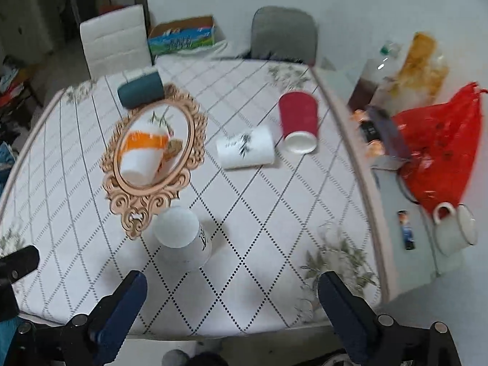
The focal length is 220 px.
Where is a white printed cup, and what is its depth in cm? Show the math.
Position in the image: (245, 147)
Endpoints: (217, 155), (274, 143)
Size in the image = √((274 - 217)² + (155 - 143)²) = 58 px
Physical size ≈ 8.9 cm
Distance = focal length · physical size / size in the image = 220 · 8.9 / 58 = 33.8 cm
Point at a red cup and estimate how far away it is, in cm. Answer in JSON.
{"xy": [298, 120], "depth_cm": 36.4}
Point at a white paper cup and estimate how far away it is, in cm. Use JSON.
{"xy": [180, 238], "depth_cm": 23.0}
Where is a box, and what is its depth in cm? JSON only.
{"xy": [182, 33], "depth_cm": 84.3}
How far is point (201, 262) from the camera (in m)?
0.29
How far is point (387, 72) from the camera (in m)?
0.34
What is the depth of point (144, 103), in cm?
43.9
